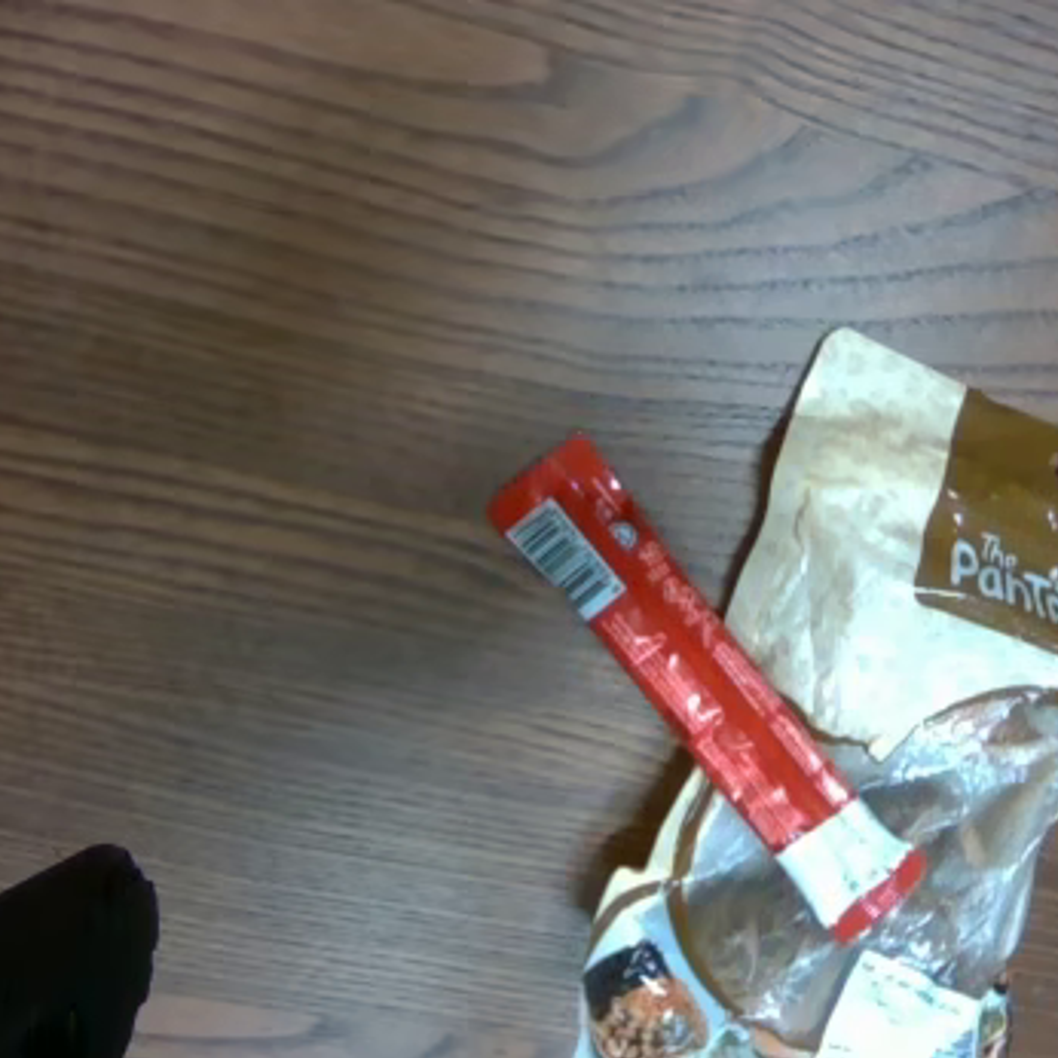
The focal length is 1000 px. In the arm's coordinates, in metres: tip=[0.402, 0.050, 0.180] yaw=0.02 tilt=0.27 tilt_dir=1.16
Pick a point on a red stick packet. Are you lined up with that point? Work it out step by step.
Red stick packet: at (564, 515)
Spot straight below the gripper: (589, 542)
Error right in the image ≈ -0.006 m
Error up in the image ≈ 0.007 m
Image right, in the arm's axes = (cos(yaw), sin(yaw)) = (cos(0.02), sin(0.02)) = (1.000, 0.020)
Image up, in the arm's axes = (-sin(yaw), cos(yaw)) = (-0.020, 1.000)
Move = error right * image right + error up * image up = -0.006 * (1.000, 0.020) + 0.007 * (-0.020, 1.000) = (-0.006, 0.007) m
Goal = tip + move = (0.402, 0.050) + (-0.006, 0.007) = (0.396, 0.057) m
Length of the move = sqrt((-0.006)^2 + 0.007^2) = 0.009 m
Lined up (within 0.02 m)? 0.009 < 0.02, so yes
